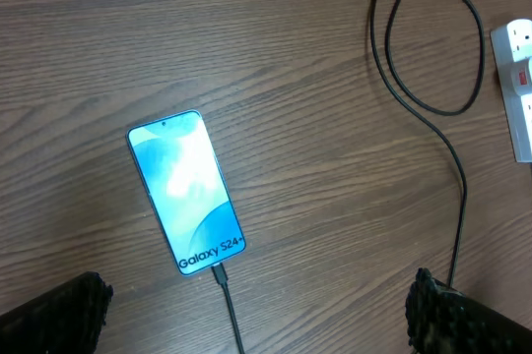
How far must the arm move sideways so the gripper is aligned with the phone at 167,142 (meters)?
0.093 meters to the left
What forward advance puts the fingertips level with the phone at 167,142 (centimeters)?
about 22.9 centimeters
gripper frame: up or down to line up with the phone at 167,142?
down
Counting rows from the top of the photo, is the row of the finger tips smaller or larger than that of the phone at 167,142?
larger
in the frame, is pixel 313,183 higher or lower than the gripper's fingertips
higher
